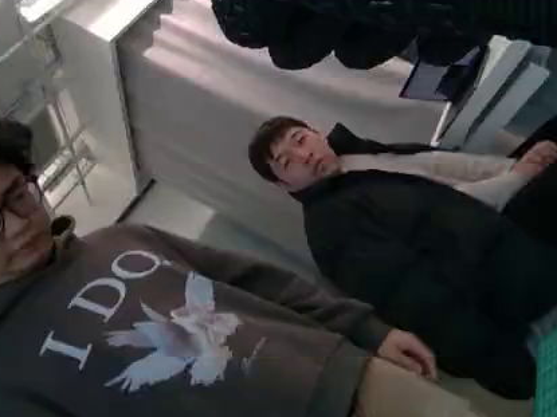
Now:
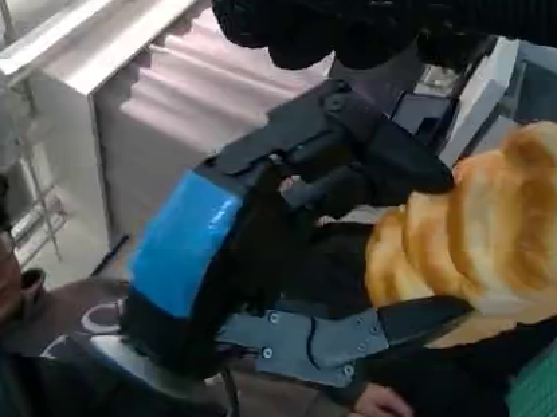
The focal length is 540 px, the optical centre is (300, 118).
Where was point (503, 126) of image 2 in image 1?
[534, 74]
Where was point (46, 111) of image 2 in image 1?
[70, 58]
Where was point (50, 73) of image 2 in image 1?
[72, 19]
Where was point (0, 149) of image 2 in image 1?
[28, 95]
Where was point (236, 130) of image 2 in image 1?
[261, 76]
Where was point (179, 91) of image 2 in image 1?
[200, 39]
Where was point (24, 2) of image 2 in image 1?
out of view
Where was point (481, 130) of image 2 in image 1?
[510, 78]
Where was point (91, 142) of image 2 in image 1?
[116, 89]
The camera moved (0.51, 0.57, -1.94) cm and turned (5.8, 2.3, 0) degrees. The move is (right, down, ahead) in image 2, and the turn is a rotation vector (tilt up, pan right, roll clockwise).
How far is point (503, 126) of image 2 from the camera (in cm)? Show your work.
Match in image 1: (534, 74)
Lens distortion: small
Without the rotation = (534, 74) rotated by (-5.8, -2.3, 0) degrees = (508, 129)
Disparity in x = 508 - 503 = 5 px, too small to triangulate
Estimated depth ~ 149.3 cm
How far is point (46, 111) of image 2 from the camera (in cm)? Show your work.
Match in image 1: (70, 58)
Lens distortion: small
Without the rotation = (70, 58) rotated by (-5.8, -2.3, 0) degrees = (45, 112)
Disparity in x = 45 - 46 = -1 px, too small to triangulate
Estimated depth ~ 365.3 cm
